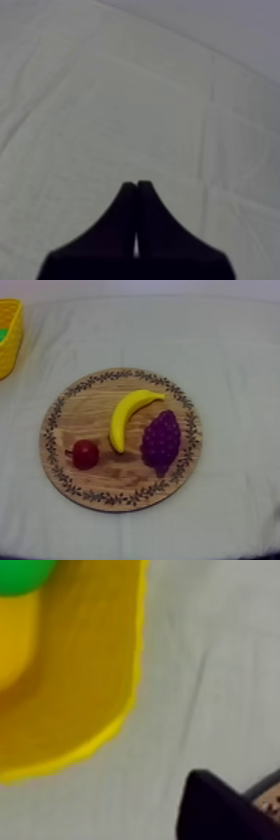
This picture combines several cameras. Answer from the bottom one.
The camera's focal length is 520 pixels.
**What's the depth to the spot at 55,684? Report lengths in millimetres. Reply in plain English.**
In camera coordinates, the spot at 55,684 has a depth of 333 mm.

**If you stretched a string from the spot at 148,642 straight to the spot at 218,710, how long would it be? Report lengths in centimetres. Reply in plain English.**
Measured in 3D, the distance from the spot at 148,642 to the spot at 218,710 is 7.8 cm.

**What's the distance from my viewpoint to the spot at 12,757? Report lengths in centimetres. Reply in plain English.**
From where the picture was taken, the spot at 12,757 is about 25.5 cm away.

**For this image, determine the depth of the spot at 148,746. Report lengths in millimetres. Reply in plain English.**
The camera is separated from the spot at 148,746 by 395 mm.

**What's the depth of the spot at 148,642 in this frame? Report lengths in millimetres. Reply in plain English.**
The distance from the camera to the spot at 148,642 is 392 mm.

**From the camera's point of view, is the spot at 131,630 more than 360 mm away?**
nope

